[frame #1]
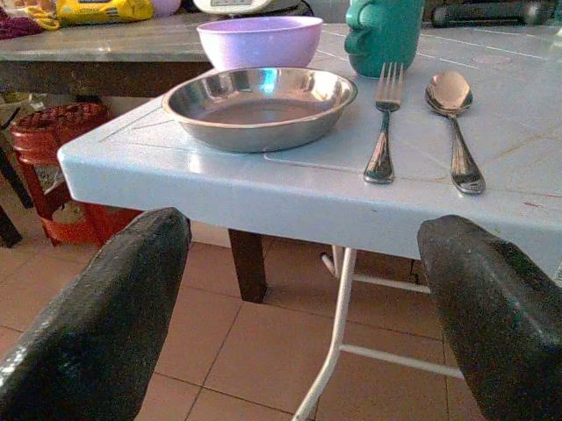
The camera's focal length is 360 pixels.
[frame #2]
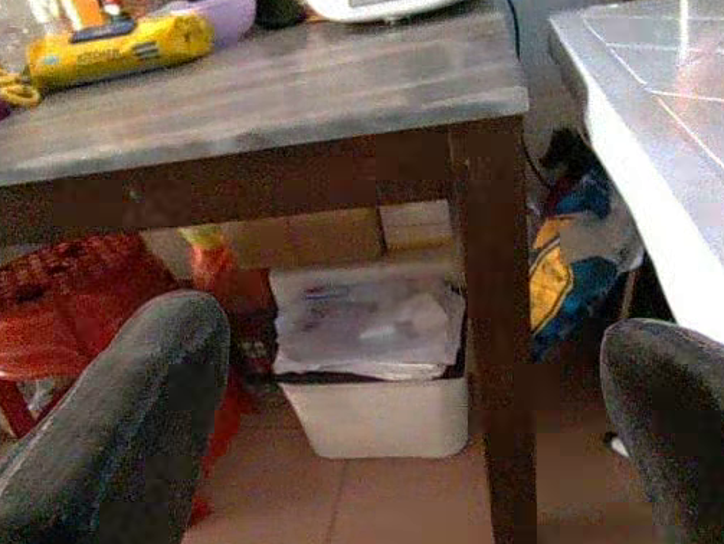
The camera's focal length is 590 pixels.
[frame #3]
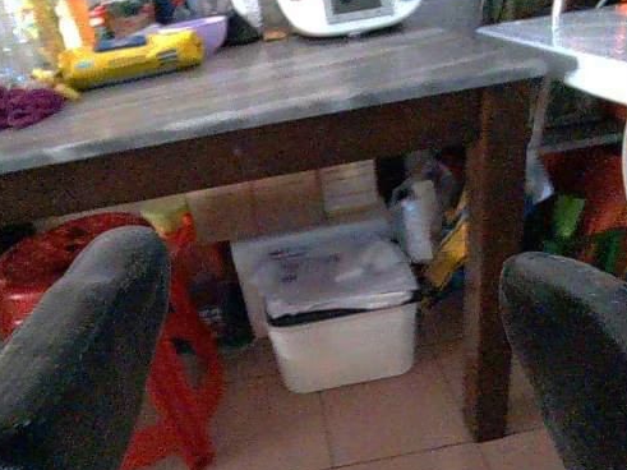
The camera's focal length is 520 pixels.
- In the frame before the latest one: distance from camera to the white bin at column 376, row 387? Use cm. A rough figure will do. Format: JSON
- {"estimate_cm": 92}
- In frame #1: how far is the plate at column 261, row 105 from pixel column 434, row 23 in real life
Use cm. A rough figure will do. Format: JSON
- {"estimate_cm": 55}
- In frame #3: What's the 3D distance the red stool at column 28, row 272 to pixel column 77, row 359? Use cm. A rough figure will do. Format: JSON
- {"estimate_cm": 91}
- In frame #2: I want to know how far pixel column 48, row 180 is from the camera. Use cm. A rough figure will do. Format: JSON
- {"estimate_cm": 55}
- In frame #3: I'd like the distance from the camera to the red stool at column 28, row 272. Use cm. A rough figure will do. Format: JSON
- {"estimate_cm": 85}
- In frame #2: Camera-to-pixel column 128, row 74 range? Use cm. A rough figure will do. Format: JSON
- {"estimate_cm": 85}
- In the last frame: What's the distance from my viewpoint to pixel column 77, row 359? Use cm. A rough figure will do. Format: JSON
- {"estimate_cm": 6}
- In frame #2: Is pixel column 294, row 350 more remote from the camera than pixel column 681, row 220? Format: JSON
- {"estimate": true}
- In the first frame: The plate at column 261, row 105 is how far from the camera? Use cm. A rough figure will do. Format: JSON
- {"estimate_cm": 34}
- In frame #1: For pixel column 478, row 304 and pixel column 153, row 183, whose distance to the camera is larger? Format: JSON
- {"estimate": "pixel column 153, row 183"}
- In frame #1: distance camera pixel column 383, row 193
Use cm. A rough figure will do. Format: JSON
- {"estimate_cm": 21}
